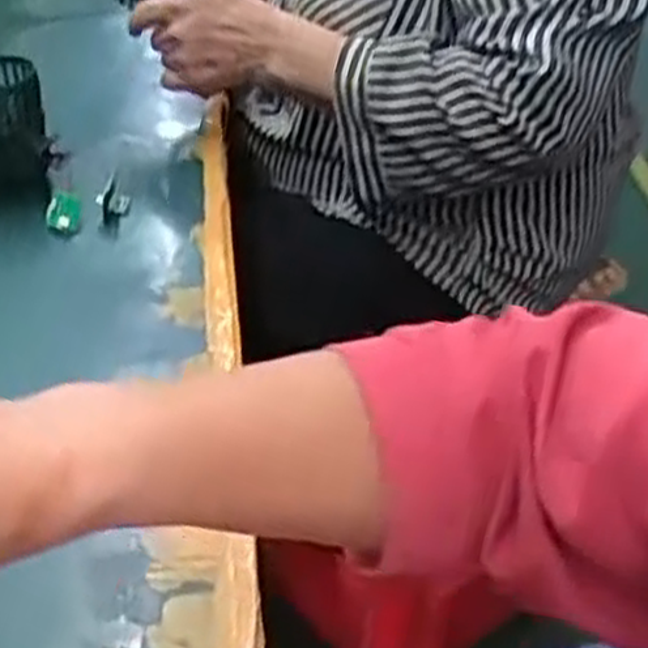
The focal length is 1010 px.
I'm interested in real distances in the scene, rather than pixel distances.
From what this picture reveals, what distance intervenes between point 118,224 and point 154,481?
43.8cm

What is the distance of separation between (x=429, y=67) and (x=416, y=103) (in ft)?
0.102

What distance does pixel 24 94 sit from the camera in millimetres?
701

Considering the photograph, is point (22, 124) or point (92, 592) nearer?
point (92, 592)

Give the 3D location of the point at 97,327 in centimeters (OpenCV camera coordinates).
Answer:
(-16.3, 0.2, 72.0)

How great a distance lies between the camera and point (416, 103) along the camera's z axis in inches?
29.46

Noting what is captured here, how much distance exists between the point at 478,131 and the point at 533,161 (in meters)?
0.043

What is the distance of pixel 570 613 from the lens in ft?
1.187

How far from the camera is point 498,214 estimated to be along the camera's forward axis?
0.862 m

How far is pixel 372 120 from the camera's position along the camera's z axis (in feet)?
2.506

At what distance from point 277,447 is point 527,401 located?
0.082m

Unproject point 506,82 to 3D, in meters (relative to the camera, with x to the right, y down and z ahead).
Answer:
(0.122, -0.163, 0.728)

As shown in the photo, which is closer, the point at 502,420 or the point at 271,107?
the point at 502,420

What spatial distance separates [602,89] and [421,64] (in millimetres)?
128

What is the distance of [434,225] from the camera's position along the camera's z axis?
2.796 feet

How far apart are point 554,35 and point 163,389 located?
486 millimetres

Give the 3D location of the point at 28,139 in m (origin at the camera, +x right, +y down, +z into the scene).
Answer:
(-0.211, -0.132, 0.716)

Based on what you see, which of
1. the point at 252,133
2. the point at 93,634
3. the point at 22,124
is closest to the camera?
the point at 93,634

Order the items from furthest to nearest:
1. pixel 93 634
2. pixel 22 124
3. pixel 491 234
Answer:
pixel 491 234
pixel 22 124
pixel 93 634

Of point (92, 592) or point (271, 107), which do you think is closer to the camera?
point (92, 592)

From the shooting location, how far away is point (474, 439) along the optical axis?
0.335 metres

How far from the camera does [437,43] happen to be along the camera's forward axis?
0.765 m

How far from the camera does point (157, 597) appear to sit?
0.427m
